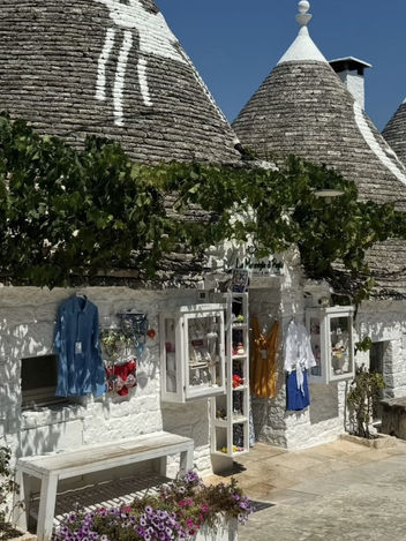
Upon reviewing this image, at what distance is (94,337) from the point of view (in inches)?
321

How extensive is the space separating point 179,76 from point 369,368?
5618 mm

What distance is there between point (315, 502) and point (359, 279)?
431cm

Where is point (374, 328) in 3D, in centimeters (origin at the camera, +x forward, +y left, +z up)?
(1326, -269, -90)

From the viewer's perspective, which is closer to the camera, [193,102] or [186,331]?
[186,331]

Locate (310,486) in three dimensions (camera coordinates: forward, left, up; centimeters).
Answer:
(974, -123, -246)

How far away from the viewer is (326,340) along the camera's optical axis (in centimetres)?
1131

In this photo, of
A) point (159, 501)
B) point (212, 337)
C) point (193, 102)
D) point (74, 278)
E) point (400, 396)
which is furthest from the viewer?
point (400, 396)

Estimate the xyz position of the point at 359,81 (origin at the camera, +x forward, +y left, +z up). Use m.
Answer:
(19.79, -3.77, 4.56)

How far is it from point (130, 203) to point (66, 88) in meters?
3.16

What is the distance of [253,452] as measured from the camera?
11.2m

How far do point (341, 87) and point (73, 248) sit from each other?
10.4 meters

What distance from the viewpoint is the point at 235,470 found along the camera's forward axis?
33.5 feet

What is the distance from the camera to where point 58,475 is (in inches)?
274

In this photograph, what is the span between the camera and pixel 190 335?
9.21 m

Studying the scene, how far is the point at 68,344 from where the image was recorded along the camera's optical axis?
7.94 metres

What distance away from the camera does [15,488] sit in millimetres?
7308

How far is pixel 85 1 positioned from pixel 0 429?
662cm

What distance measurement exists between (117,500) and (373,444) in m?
5.16

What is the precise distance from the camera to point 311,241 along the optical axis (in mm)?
11087

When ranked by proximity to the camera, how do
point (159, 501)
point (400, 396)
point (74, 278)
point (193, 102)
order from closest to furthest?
point (159, 501) → point (74, 278) → point (193, 102) → point (400, 396)

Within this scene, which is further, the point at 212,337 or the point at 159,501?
the point at 212,337

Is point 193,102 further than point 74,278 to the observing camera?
Yes
